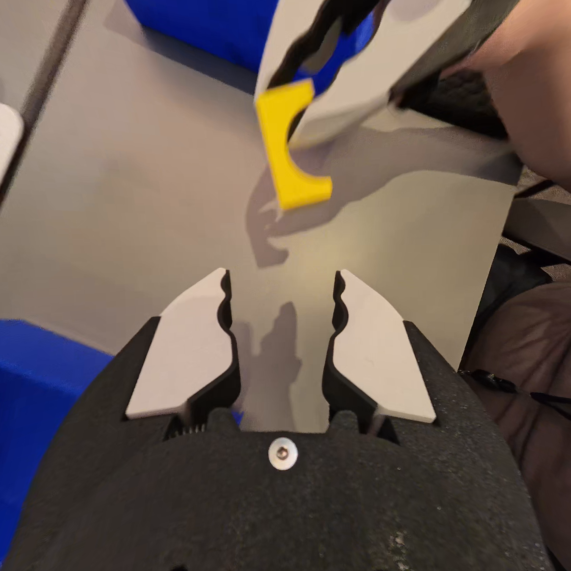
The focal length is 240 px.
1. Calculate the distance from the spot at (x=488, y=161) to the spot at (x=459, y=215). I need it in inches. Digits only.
3.1
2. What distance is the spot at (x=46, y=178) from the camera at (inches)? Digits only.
11.4
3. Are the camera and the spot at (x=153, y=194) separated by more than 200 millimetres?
Yep
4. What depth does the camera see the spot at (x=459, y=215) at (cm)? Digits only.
29.4
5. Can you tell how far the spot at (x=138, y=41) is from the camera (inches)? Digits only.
11.7
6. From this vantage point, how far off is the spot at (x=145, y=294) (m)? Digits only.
0.284
